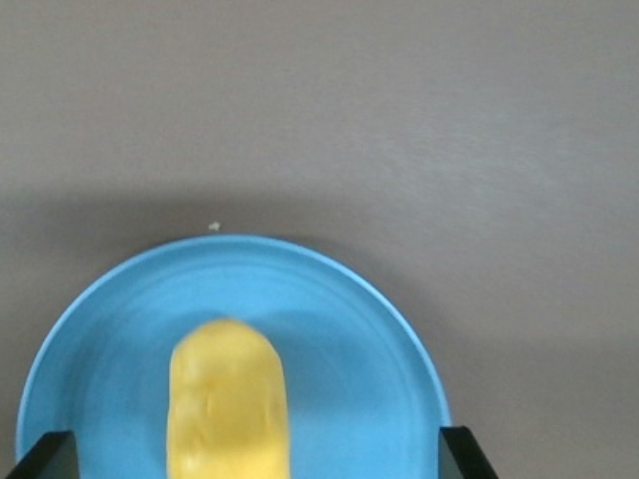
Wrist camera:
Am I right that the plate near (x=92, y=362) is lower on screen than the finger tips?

No

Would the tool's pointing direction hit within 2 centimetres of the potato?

No

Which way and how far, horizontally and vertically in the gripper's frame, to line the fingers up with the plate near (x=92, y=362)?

Left 8.5 centimetres / down 2.1 centimetres

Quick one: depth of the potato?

24.5 centimetres

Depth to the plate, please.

28.6 centimetres

